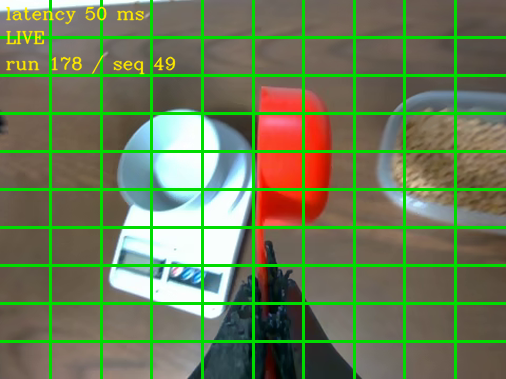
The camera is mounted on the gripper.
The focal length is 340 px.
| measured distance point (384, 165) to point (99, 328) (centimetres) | 38 |
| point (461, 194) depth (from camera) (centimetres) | 29 |
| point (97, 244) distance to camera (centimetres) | 46 |
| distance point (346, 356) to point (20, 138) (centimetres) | 60 |
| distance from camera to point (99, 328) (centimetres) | 42 |
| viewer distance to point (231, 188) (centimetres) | 38 |
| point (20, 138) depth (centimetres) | 58 |
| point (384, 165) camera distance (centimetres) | 31 |
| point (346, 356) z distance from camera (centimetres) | 33 |
